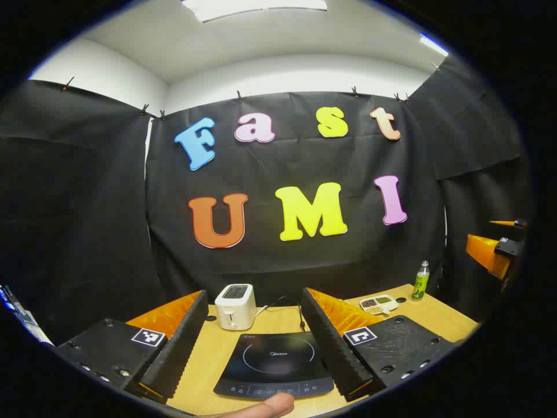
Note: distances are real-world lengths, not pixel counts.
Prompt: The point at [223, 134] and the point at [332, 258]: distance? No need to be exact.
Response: About 982 mm apart.

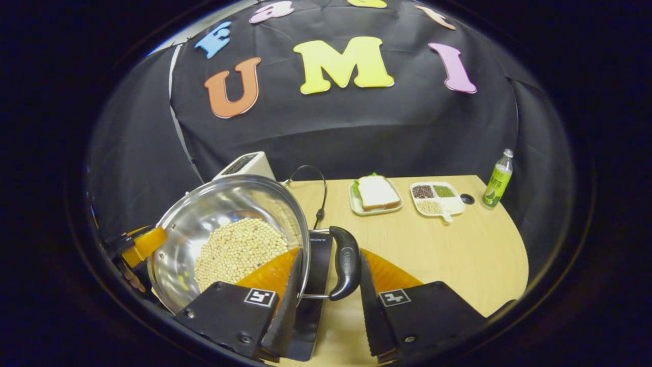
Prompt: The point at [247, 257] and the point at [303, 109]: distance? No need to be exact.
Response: About 596 mm apart.

